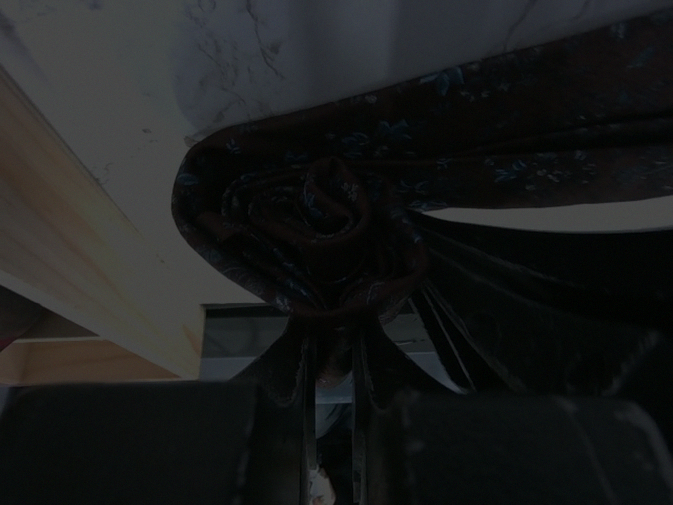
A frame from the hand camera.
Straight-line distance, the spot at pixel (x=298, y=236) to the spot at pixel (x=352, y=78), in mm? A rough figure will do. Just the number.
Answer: 47
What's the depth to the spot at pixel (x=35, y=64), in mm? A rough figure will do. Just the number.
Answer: 108
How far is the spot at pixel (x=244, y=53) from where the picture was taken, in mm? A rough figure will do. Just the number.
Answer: 107
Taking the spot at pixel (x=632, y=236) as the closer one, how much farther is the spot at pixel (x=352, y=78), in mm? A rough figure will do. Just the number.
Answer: 25
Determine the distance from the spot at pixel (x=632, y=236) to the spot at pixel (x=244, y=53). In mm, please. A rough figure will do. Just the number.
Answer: 104
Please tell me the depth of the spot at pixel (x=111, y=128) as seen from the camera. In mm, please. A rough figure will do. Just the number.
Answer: 130
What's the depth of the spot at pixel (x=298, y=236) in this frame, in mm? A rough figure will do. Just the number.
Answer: 118
